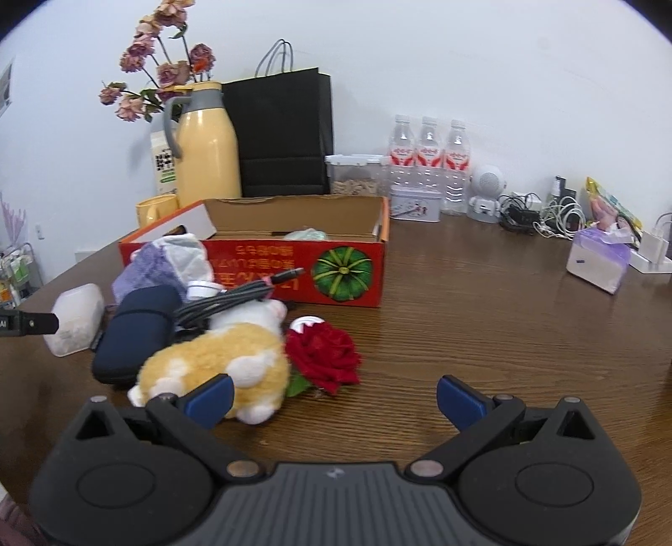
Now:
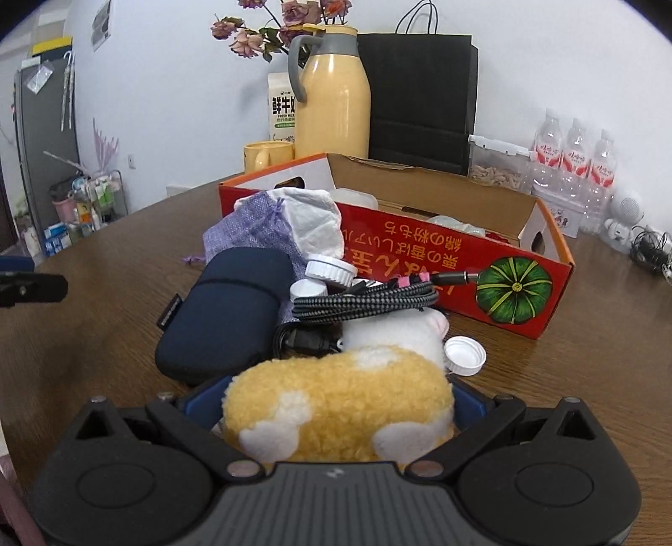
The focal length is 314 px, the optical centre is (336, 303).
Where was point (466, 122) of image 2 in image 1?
[321, 146]
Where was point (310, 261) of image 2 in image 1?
[189, 287]
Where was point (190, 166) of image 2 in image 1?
[93, 229]
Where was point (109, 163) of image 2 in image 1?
[20, 237]
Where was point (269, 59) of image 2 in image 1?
[150, 119]
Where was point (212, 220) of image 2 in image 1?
[117, 273]
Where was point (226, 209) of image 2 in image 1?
[126, 261]
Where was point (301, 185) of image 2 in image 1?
[183, 231]
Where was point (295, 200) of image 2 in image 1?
[172, 245]
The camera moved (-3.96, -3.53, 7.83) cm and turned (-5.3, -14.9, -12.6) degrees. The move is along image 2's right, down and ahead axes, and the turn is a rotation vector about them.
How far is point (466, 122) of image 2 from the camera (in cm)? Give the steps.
In image 1: (321, 146)
Lens distortion: too large to triangulate
Depth ≈ 46.1 cm
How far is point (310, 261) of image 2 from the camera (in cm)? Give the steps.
In image 1: (189, 287)
Lens distortion: too large to triangulate
Depth ≈ 24.7 cm
